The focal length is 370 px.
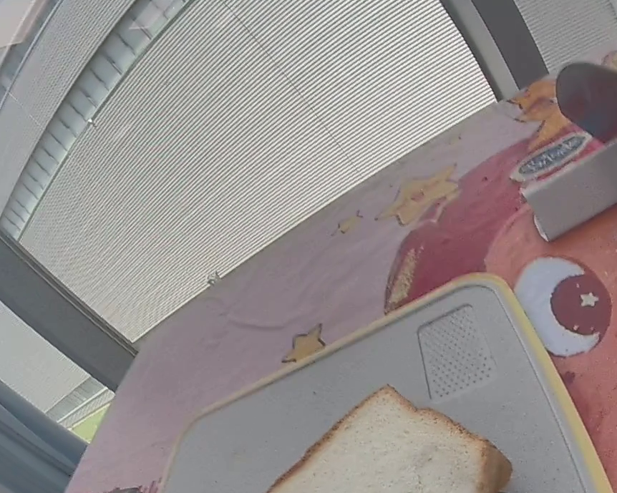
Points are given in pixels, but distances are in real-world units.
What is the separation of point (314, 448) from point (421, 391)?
0.180 feet

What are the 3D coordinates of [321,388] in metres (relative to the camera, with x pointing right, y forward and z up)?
(0.007, 0.201, -0.080)

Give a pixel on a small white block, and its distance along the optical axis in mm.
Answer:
(584,187), 166 mm

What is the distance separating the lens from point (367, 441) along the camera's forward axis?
0.14 m

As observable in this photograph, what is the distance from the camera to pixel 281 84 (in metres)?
0.67

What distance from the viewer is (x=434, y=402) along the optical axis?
0.14m

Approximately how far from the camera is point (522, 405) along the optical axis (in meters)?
0.12

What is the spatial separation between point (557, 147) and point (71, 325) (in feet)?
4.61

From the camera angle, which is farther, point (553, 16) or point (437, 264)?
point (553, 16)

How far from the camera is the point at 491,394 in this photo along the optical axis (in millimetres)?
129

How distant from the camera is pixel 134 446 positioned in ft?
1.04

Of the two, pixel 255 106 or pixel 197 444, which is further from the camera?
pixel 255 106

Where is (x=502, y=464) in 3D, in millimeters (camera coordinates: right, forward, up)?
(62, 96, -67)

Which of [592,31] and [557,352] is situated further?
[592,31]

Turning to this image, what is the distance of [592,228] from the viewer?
164mm

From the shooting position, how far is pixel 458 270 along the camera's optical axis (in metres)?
0.21

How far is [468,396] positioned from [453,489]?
1.83 inches

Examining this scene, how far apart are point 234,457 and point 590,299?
0.688 ft
